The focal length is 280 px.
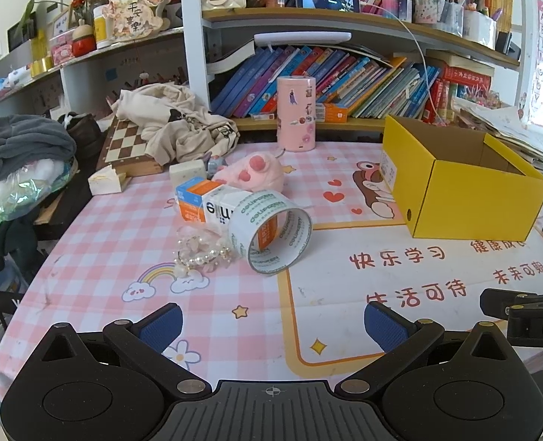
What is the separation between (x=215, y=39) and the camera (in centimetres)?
73.1

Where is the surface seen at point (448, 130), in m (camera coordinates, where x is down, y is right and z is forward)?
(-0.179, 0.340, 0.443)

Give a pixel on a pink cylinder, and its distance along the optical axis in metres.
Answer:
(296, 113), 0.549 metres

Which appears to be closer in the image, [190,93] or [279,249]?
[279,249]

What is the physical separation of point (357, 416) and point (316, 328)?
211 mm

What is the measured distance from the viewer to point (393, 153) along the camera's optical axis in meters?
0.430

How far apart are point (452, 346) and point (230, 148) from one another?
59.1 cm

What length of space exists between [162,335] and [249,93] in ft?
2.203

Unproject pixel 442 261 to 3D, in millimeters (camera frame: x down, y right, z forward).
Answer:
(49, 220, 310)

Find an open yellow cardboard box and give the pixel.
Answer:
[460, 184]

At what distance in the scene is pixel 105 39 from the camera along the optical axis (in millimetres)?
494

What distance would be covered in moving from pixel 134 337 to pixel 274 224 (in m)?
0.267

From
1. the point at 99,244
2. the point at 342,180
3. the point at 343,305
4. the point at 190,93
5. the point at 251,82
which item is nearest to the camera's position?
the point at 343,305

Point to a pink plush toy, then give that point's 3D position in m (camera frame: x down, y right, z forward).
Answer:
(252, 173), at (-0.065, -0.026, 0.387)

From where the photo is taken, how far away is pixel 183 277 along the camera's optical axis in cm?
30.7

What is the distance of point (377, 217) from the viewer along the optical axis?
38.9 cm

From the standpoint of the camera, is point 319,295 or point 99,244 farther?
point 99,244

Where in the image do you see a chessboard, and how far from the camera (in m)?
[131,143], 0.525 m

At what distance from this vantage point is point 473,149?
1.483 ft

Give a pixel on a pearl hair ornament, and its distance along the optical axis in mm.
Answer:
(202, 254), 327 mm

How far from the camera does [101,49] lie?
53.0 centimetres

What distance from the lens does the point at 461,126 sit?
613 mm
